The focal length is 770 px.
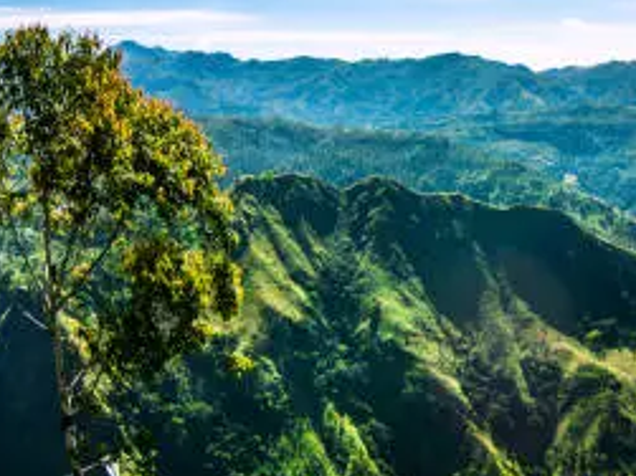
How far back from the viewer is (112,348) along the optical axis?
78.2 ft

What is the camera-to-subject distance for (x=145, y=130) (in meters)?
23.0

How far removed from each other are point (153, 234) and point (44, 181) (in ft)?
10.5

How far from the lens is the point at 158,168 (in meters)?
22.9

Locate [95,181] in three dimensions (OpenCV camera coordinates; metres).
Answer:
(-6.00, -1.73, 23.38)

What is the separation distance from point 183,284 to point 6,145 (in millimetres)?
6344

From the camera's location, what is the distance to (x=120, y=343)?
23.7 metres

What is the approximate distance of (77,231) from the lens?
80.4 ft

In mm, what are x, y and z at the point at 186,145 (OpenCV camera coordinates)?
(-3636, -2789, 23557)

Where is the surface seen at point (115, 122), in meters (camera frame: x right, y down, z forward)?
(-5.22, -3.20, 22.06)

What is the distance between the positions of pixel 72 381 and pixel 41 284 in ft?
10.0

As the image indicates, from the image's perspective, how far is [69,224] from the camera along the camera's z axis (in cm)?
2402

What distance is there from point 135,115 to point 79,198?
111 inches

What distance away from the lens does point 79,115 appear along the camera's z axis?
22779mm

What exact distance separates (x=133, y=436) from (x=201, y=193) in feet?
23.4

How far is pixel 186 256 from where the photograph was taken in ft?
78.8

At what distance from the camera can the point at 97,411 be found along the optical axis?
26.3 m

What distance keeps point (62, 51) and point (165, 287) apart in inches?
290
